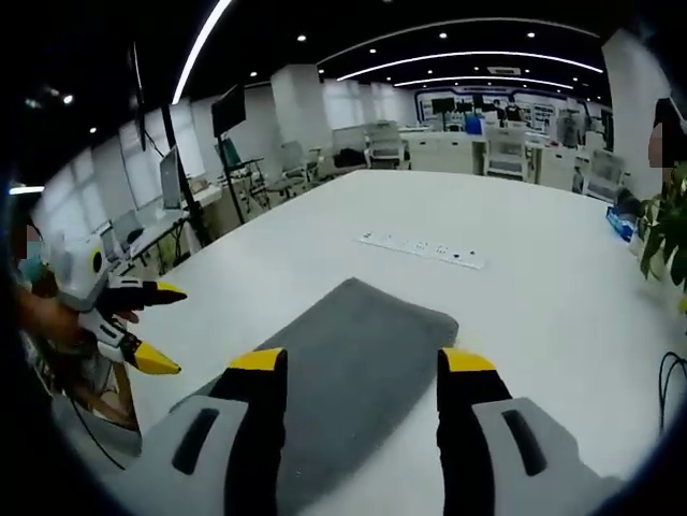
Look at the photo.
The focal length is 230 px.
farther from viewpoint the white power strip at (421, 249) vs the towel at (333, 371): white power strip
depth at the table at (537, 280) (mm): 280
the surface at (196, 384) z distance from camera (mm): 222
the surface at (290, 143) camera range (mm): 3129
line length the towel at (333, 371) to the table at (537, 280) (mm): 336
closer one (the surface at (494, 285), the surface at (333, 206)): surface at (494, 285)
